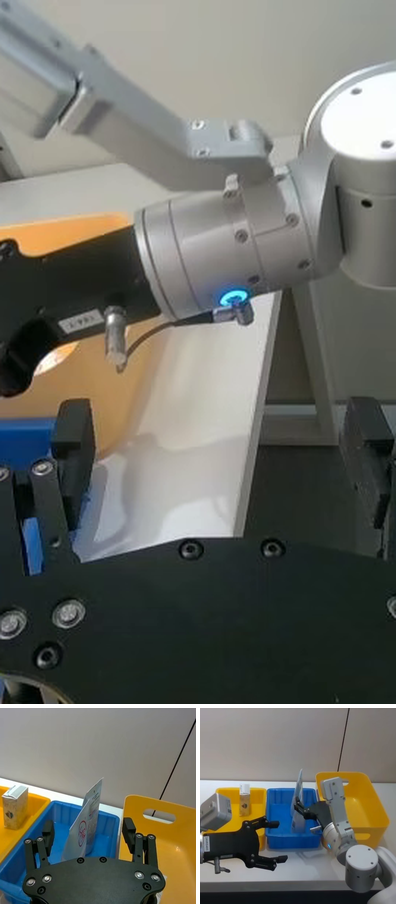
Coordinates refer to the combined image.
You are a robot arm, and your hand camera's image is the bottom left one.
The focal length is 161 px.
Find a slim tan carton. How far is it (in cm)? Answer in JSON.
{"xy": [15, 808], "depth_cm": 33.7}
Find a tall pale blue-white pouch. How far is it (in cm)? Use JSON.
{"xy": [84, 826], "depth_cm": 23.2}
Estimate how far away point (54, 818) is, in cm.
42.5
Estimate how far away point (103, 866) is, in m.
0.11
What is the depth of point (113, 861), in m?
0.11
